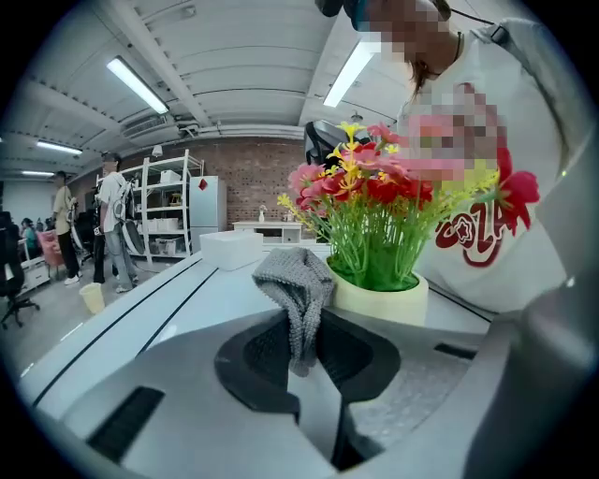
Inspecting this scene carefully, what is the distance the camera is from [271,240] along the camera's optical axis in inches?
116.40

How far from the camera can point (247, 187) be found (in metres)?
2.774

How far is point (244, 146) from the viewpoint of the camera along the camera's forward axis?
259.2cm

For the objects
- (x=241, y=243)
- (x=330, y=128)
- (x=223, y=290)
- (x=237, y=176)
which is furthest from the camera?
(x=237, y=176)

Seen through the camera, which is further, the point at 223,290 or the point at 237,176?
the point at 237,176

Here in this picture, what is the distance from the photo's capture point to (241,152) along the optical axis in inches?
102.53

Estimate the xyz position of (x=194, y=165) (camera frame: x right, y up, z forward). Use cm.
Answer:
(-212.5, 143.7, 223.2)

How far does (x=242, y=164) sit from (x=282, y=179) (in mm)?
898

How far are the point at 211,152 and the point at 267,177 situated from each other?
1376 millimetres

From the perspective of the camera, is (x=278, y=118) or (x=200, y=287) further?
(x=278, y=118)

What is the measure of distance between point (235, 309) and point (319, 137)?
27.0 cm

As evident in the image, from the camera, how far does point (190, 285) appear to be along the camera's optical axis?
205 mm

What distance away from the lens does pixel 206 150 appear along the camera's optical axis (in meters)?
2.435

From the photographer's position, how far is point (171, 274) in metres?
0.232

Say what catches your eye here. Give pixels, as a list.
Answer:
- grey cloth (298,286)
- cream pot (382,302)

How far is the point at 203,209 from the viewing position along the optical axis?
2.116m

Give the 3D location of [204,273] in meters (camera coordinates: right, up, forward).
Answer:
(-0.202, -0.076, 0.257)

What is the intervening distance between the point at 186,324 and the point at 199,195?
263.7cm
